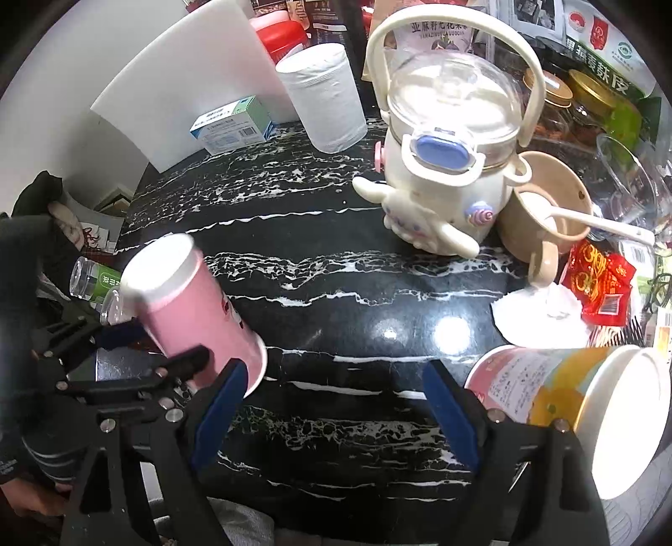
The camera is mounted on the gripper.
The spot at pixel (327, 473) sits 8 inches from the camera.
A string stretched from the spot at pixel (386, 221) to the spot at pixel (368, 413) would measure 6 inches.
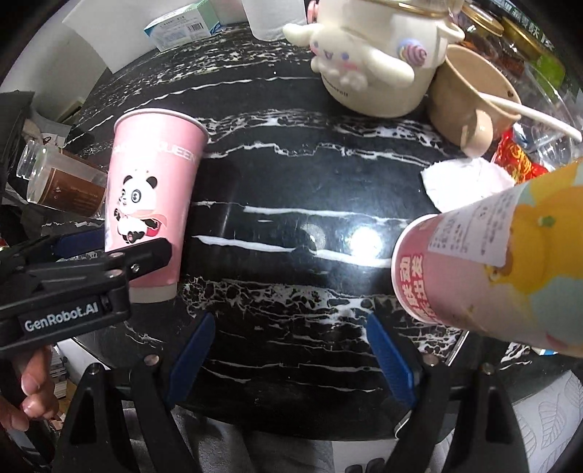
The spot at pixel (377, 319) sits 4 inches from the camera.
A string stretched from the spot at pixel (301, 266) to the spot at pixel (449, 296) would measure 4 inches.
